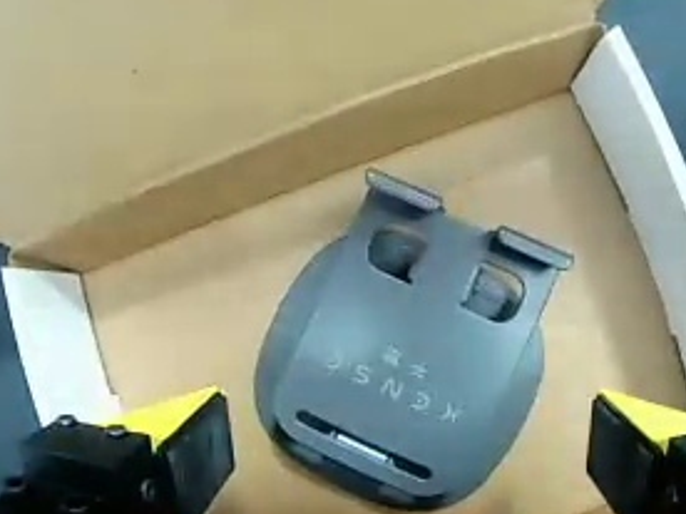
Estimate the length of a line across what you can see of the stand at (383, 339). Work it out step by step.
Physical size ≈ 8.0 cm
Endpoints: (284, 296), (532, 405)
Size in the image = √((532 - 284)² + (405 - 296)²) = 271 px
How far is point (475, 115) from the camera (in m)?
0.16
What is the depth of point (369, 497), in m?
0.14
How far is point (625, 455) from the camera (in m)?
0.08
